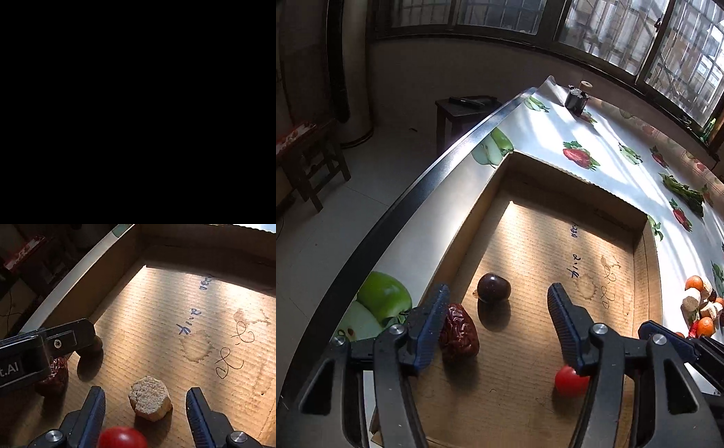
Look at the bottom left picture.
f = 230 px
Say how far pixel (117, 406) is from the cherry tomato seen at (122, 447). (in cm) Estimated: 4.7 cm.
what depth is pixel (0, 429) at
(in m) 0.190 m, roughly.
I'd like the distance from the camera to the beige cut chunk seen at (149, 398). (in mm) 147 mm from the camera.
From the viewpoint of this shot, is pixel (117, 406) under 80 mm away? Nope.
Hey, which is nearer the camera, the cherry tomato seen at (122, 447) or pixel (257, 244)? I'd say the cherry tomato seen at (122, 447).
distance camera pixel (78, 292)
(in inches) Maybe 8.9 in.
